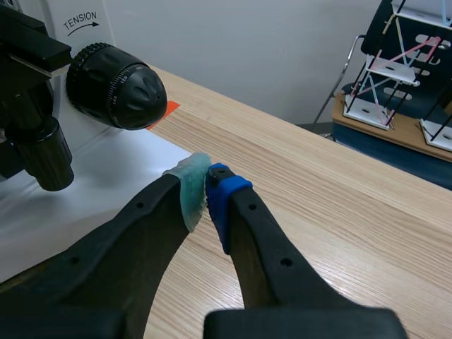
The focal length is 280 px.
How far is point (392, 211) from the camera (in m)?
0.33
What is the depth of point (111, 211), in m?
0.23
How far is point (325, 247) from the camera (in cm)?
28.2
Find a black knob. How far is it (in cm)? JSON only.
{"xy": [116, 87], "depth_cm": 18.0}
